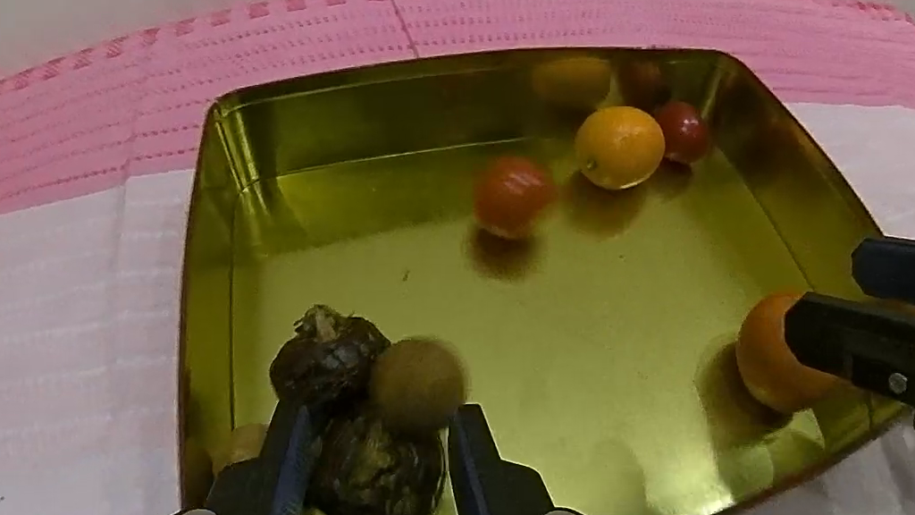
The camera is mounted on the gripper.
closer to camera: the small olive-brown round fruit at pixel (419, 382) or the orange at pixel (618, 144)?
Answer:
The small olive-brown round fruit
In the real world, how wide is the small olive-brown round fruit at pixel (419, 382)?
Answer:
2.3 cm
